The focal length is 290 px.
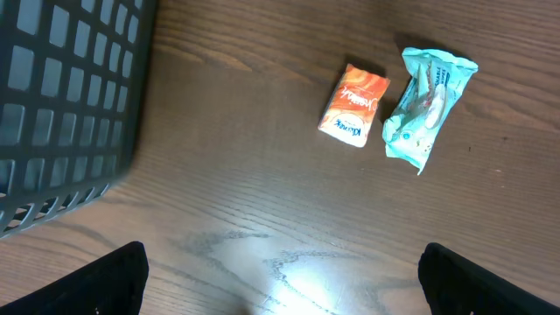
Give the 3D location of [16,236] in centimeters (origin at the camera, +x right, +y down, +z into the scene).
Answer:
(-34.3, 10.2, 36.3)

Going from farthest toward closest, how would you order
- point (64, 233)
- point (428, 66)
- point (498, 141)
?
1. point (64, 233)
2. point (498, 141)
3. point (428, 66)

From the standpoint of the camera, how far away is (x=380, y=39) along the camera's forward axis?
12.38 inches

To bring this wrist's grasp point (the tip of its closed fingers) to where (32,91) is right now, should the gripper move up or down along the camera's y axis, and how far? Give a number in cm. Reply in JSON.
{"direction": "up", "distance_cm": 7.7}

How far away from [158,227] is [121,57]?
0.641ft

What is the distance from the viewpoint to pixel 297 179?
12.86 inches

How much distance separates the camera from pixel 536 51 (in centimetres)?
29.9

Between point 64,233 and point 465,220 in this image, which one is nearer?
point 465,220

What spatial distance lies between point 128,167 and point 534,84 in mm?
464

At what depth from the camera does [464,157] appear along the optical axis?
30.8 centimetres

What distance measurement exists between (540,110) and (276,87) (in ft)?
0.934

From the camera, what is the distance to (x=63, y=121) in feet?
0.703

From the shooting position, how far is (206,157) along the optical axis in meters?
0.337

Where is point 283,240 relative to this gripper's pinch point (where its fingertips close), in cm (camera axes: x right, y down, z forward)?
(0.3, 6.2, 23.4)

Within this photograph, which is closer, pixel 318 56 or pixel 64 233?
pixel 318 56

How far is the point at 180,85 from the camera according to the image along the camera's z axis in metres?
0.338

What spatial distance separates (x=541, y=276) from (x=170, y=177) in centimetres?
42.7

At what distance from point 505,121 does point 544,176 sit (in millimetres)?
71

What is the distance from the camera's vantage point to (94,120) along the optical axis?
0.824 ft

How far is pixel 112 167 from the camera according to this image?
29.7cm

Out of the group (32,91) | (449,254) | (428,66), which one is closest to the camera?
(449,254)

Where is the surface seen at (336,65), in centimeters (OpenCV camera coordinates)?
(6.1, -10.4, 31.9)

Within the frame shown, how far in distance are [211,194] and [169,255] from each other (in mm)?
92

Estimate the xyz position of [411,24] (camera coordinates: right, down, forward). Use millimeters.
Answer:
(142, -148, 311)

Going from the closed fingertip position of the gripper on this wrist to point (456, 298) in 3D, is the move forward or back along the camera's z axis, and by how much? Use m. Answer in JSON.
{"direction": "back", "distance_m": 0.018}

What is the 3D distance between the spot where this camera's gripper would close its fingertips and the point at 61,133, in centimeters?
21.2
